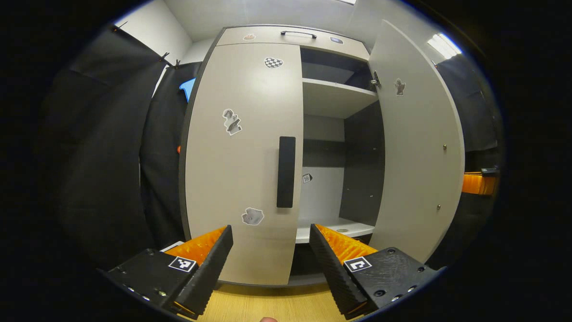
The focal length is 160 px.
Need depth of the point at (258, 178) from the camera. Report lengths in m. Answer in JSON. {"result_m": 0.296}
Need depth of the point at (286, 165) from the camera. Report lengths in m. Answer in JSON. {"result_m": 0.272}
Need depth of the point at (240, 88) from the camera. Report lengths in m. Answer in JSON. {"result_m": 0.296}
Need depth of the point at (157, 96) from the camera. Report lengths in m. Answer in JSON. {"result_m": 0.633}
Need depth of the point at (280, 51) from the camera. Report lengths in m. Answer in JSON. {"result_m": 0.316}
Need depth of the point at (392, 171) from the camera. Report lengths in m. Answer in JSON. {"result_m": 0.327}
Depth reading at the point at (376, 210) in m? Answer in JSON. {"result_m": 0.386}
